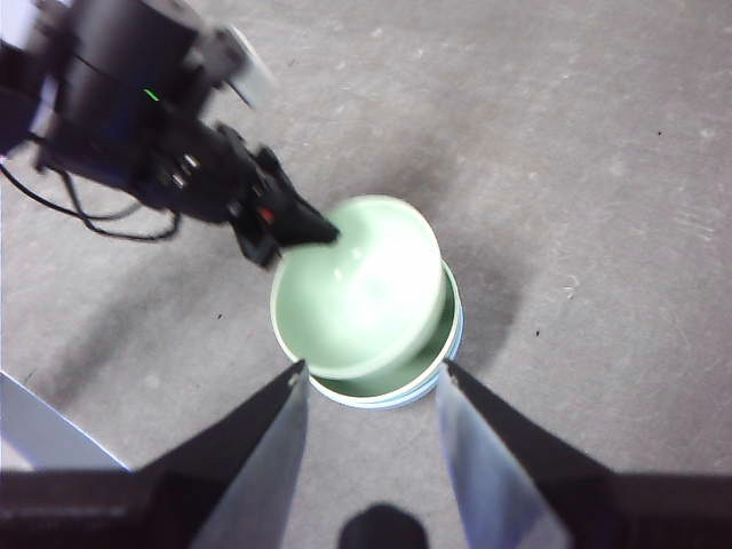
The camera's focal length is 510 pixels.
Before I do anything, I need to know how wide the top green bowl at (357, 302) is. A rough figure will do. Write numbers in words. thirteen centimetres
